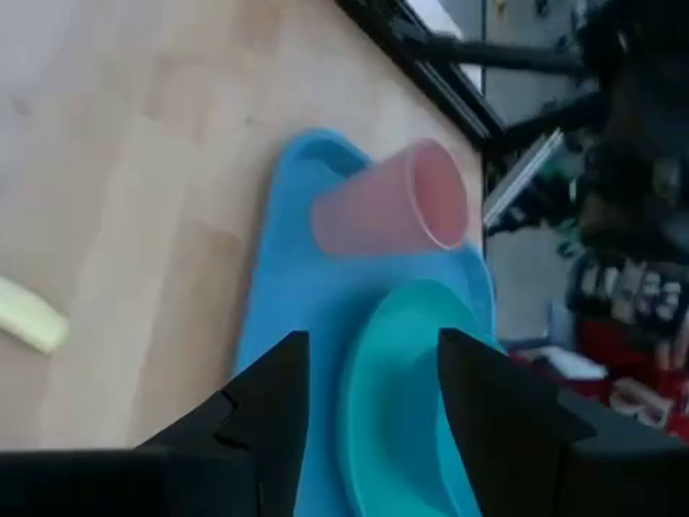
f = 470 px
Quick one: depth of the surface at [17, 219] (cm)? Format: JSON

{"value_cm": 21.9}

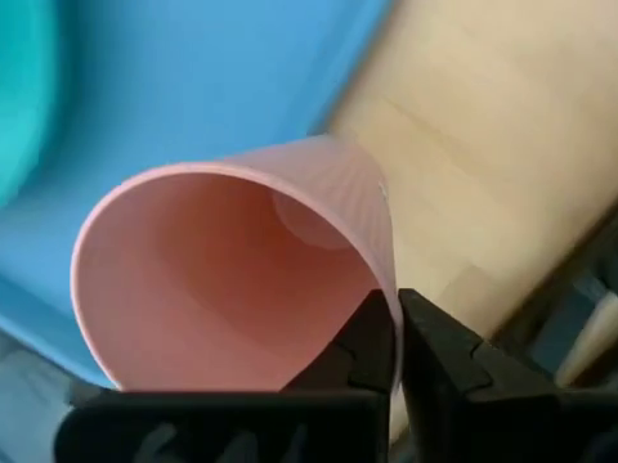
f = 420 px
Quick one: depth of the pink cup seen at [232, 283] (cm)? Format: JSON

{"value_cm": 15.5}

